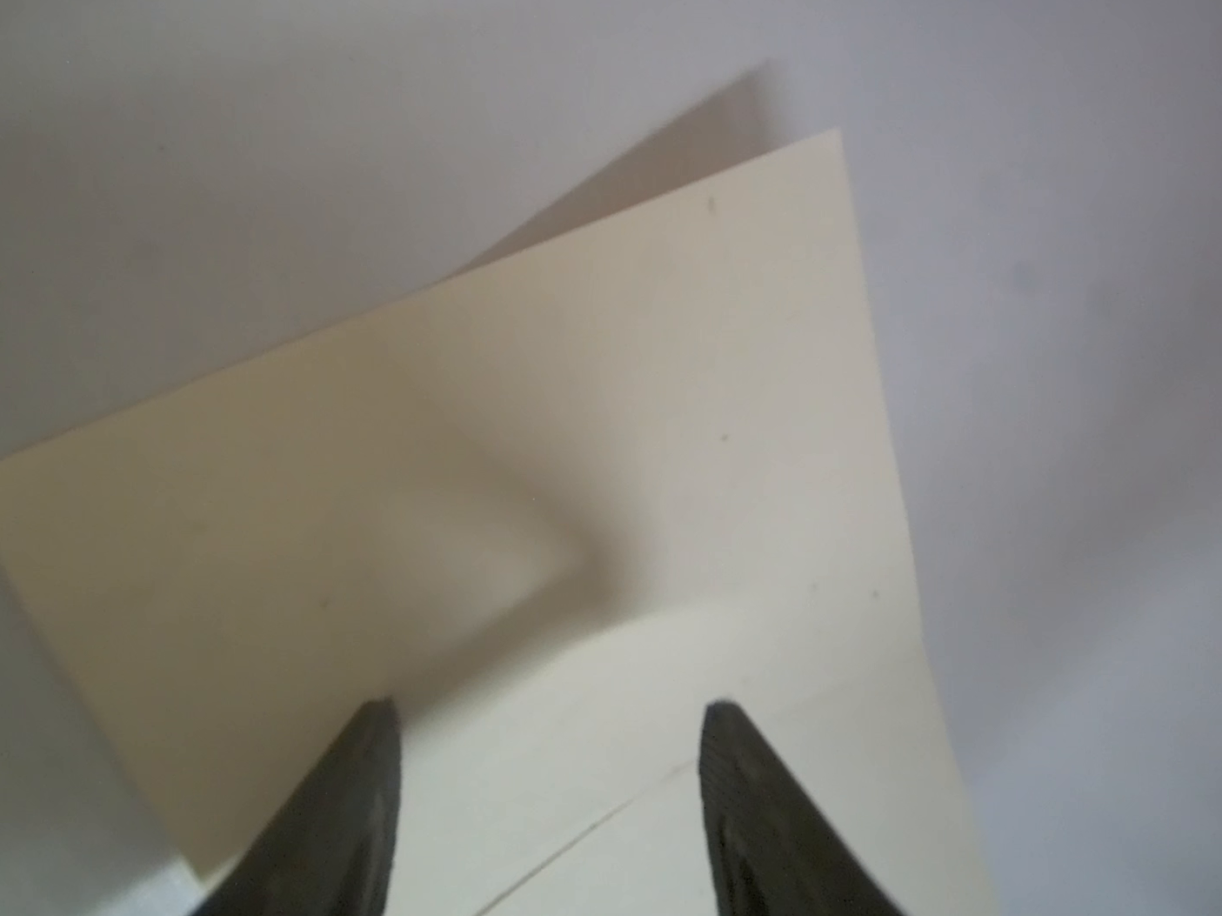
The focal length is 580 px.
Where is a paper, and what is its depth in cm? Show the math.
Pixel: (540, 504)
Endpoints: (84, 698), (906, 529)
Apparent size = √((906 - 84)² + (698 - 529)²) = 839 px
True size ≈ 15.8 cm
Distance from the camera = focal length · true size / apparent size = 580 · 15.8 / 839 = 10.9 cm
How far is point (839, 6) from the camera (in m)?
0.112
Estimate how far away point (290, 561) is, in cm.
8.9
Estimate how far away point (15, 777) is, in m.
0.079
